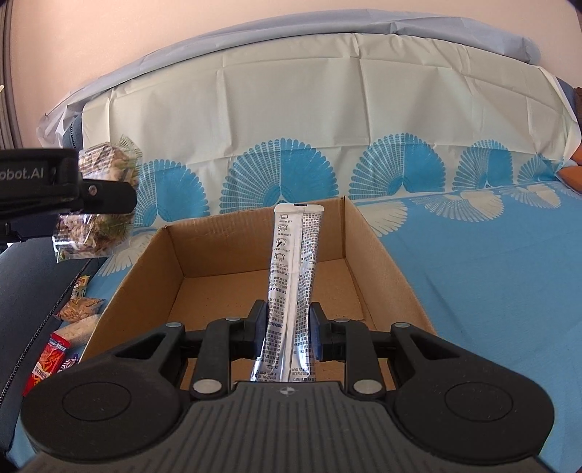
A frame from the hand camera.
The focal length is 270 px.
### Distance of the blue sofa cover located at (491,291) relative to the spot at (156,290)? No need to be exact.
approximately 0.48 m

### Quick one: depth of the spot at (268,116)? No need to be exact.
approximately 0.55 m

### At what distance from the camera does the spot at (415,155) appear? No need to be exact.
approximately 0.59 m

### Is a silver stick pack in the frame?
yes

